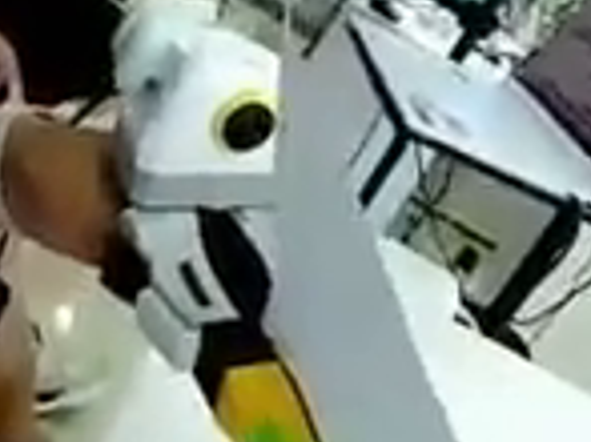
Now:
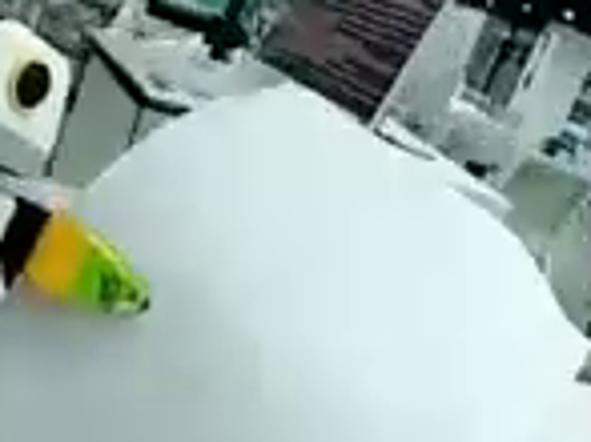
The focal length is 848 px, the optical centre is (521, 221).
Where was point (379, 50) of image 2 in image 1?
out of view
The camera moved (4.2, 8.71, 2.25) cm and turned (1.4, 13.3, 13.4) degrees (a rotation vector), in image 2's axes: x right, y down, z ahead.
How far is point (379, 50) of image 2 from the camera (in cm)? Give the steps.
Same point in image 1: out of view, so can't triangulate
Depth: about 90.0 cm
